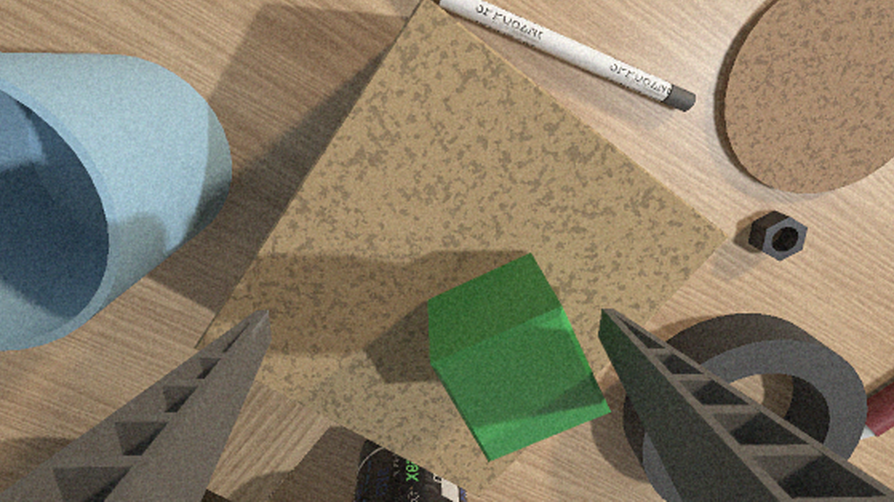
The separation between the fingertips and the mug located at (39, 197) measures 0.182 metres.
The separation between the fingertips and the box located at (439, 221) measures 0.030 metres.
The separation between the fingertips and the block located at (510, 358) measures 0.028 metres.
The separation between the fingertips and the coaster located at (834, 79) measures 0.202 metres.
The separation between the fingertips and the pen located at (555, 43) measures 0.121 metres.
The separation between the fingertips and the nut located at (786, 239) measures 0.189 metres.
